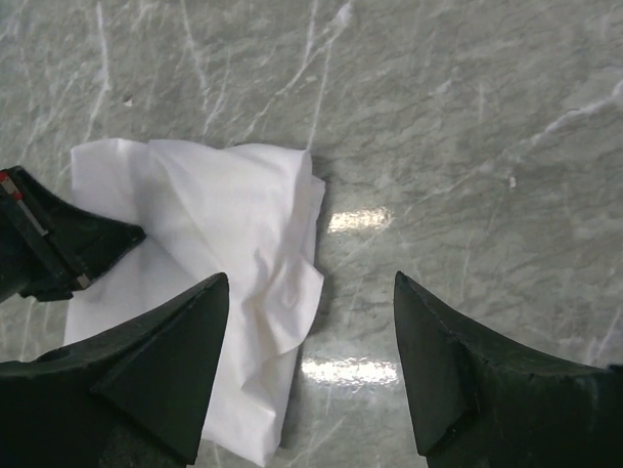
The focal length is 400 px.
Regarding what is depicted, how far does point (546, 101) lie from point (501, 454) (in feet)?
0.857

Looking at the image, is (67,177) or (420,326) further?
(67,177)

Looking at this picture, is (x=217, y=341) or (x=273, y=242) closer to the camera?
(x=217, y=341)

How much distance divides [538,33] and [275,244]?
228 millimetres

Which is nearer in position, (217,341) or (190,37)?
(217,341)

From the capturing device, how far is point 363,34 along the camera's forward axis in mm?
312

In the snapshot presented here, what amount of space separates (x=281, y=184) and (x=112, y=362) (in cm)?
22.4

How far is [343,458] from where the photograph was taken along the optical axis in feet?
0.991

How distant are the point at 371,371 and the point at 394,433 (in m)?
0.046

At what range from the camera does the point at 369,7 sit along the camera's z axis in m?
0.311

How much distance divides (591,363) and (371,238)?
161 mm

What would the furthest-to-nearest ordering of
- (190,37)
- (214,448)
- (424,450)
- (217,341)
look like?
(190,37) > (214,448) > (217,341) > (424,450)

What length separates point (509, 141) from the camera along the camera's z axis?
0.871ft

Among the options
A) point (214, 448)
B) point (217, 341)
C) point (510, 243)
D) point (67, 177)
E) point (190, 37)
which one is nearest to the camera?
point (217, 341)

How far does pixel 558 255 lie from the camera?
0.251 m

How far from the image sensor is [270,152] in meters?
0.305

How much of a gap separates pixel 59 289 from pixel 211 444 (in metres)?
0.181

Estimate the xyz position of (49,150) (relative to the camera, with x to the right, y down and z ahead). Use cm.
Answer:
(-29.5, -9.5, 45.8)

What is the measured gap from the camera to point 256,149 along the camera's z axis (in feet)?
1.028

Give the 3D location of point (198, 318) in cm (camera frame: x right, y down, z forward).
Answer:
(-3.2, 2.5, 11.7)

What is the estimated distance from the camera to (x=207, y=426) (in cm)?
31.2

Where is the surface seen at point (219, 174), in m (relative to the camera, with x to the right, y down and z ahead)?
(-0.071, -0.046, 0.313)

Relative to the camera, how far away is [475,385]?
0.069 m
